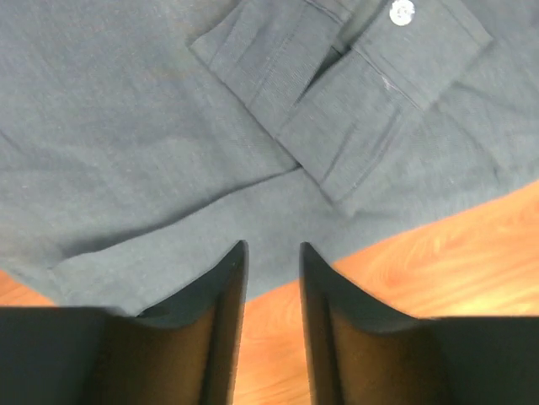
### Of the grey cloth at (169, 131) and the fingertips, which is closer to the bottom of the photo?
the fingertips

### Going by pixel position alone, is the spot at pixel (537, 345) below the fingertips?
yes

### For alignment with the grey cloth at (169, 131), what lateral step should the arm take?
6.5 centimeters left

